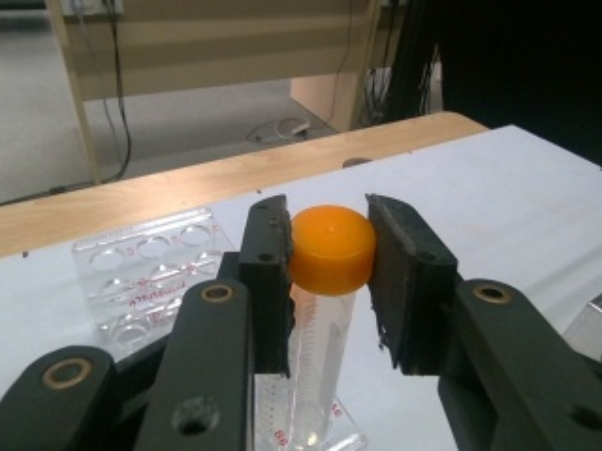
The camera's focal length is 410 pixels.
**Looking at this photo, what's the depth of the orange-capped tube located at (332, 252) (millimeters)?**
It's 95 mm away.

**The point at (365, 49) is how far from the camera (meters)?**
It's 1.665 m away.

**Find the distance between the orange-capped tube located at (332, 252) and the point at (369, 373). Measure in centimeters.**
~18.1 cm

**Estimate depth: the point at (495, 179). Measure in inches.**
Depth: 17.8 in.

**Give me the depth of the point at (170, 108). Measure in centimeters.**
The point at (170, 108) sits about 209.1 cm away.

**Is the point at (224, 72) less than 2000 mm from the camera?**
Yes

